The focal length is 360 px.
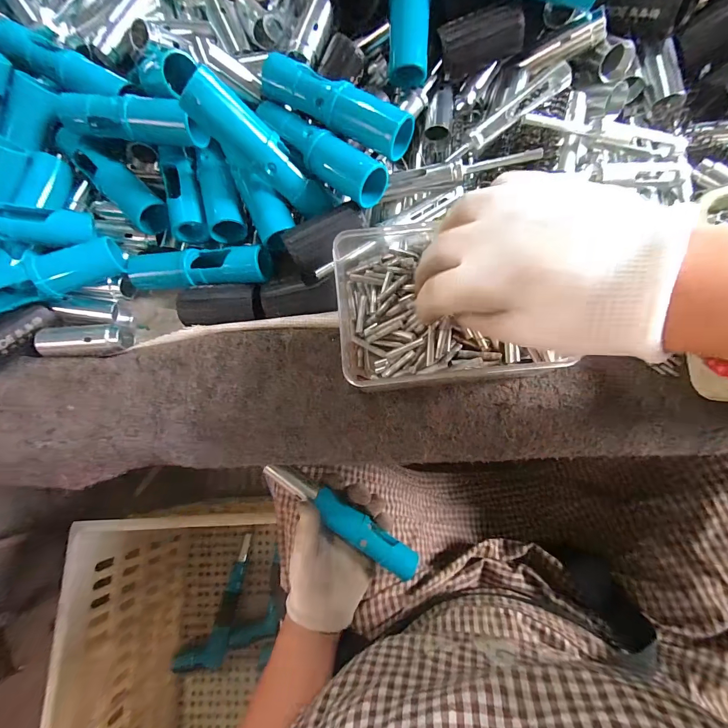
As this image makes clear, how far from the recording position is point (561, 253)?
151mm

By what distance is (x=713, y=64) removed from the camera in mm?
272

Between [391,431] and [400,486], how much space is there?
0.756ft

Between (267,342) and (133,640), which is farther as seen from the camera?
(133,640)

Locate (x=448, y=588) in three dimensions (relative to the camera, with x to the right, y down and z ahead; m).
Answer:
(0.095, 0.254, 0.406)

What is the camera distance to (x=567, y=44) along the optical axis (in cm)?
27.8

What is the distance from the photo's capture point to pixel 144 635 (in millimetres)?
681

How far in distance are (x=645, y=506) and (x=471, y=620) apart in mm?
227

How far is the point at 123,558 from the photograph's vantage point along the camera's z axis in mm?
632

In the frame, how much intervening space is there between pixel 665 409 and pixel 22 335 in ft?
1.598

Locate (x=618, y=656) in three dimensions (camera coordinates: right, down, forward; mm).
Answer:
(223, 256, 314)

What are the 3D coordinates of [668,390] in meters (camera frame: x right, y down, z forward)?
(0.208, 0.018, 0.245)

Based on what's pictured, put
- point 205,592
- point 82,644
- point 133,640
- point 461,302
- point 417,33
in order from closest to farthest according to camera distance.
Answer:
point 461,302 < point 417,33 < point 82,644 < point 133,640 < point 205,592

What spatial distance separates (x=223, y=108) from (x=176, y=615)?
0.931 m

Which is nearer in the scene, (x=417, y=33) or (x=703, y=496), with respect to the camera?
(x=417, y=33)

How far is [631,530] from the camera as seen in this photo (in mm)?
389

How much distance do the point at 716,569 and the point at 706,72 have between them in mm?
428

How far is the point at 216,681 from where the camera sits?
751mm

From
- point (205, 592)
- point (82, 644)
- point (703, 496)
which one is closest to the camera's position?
point (703, 496)

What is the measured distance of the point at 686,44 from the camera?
278 millimetres

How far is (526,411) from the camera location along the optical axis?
0.256 m

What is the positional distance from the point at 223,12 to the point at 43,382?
0.343 m
